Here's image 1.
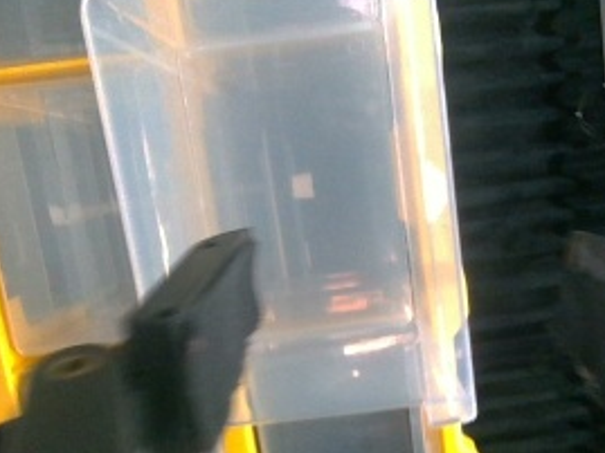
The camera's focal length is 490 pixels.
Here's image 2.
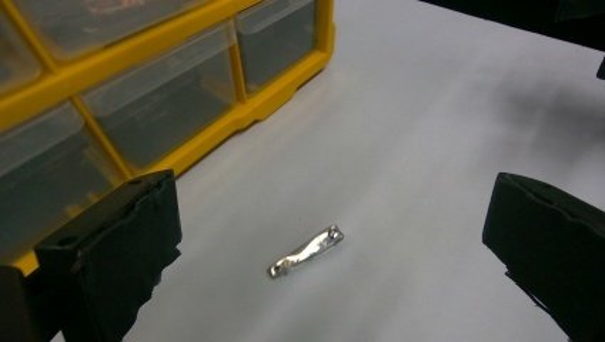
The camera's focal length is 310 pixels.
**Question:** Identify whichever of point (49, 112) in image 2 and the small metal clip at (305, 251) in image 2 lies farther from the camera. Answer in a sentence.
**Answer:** Between point (49, 112) in image 2 and the small metal clip at (305, 251) in image 2, the one lying at greater depth is the small metal clip at (305, 251) in image 2.

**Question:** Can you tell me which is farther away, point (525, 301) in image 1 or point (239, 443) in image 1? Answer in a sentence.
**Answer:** As for point (525, 301) in image 1 and point (239, 443) in image 1, the farther away is point (525, 301) in image 1.

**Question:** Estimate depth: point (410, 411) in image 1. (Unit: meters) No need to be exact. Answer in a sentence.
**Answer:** From where the picture was taken, point (410, 411) in image 1 is about 0.22 meters away.

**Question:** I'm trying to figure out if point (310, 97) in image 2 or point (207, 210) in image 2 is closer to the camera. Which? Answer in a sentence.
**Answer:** Measured from the camera, the closer of point (310, 97) in image 2 and point (207, 210) in image 2 is point (207, 210) in image 2.

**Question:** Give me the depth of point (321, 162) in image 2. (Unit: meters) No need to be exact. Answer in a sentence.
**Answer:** The range from the camera to point (321, 162) in image 2 is 0.28 meters.

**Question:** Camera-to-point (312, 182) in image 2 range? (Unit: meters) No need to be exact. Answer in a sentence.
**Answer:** The camera sees point (312, 182) in image 2 at a depth of 0.27 meters.

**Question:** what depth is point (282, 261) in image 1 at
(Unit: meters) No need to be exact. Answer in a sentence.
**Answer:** Point (282, 261) in image 1 lies at roughly 0.21 meters from the camera.

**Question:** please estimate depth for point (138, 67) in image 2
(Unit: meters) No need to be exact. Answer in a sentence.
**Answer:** Point (138, 67) in image 2 has a depth from the camera of 0.19 meters.

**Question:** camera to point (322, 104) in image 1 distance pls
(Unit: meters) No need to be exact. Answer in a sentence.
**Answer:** From the lens, point (322, 104) in image 1 is about 0.20 meters away.

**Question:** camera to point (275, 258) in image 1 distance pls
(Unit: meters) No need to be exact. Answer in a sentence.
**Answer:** Along the camera's viewing axis, point (275, 258) in image 1 is 0.21 meters out.

